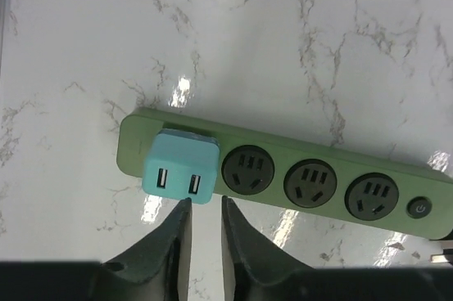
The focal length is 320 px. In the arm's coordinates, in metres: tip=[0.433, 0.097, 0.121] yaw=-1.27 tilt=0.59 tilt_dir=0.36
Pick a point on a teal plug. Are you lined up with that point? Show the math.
Teal plug: at (181, 167)
Where the gripper would land: (208, 184)
Gap right in the picture ≈ -0.015 m
Gap up in the picture ≈ 0.010 m
Picture right, in the arm's axes = (cos(yaw), sin(yaw)) = (cos(-1.27), sin(-1.27)) = (0.296, -0.955)
Picture up, in the arm's axes = (-sin(yaw), cos(yaw)) = (0.955, 0.296)
Move = gap right · picture right + gap up · picture up = -0.015 · (0.296, -0.955) + 0.010 · (0.955, 0.296) = (0.005, 0.017) m
Goal = tip + move = (0.433, 0.097) + (0.005, 0.017) = (0.438, 0.114) m
Distance to move = √(0.005² + 0.017²) = 0.018 m
Lined up (within 0.02 m)? 0.018 < 0.02, so yes
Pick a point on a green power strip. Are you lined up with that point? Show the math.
Green power strip: at (342, 164)
Where the gripper would land: (208, 184)
Gap right in the picture ≈ 0.089 m
Gap up in the picture ≈ -0.003 m
Picture right, in the arm's axes = (cos(yaw), sin(yaw)) = (cos(-1.27), sin(-1.27)) = (0.296, -0.955)
Picture up, in the arm's axes = (-sin(yaw), cos(yaw)) = (0.955, 0.296)
Move = gap right · picture right + gap up · picture up = 0.089 · (0.296, -0.955) + (-0.003) · (0.955, 0.296) = (0.023, -0.086) m
Goal = tip + move = (0.433, 0.097) + (0.023, -0.086) = (0.456, 0.011) m
Distance to move = √(0.023² + (-0.086)²) = 0.089 m
Lined up (within 0.02 m)? 0.089 ≥ 0.02, so no
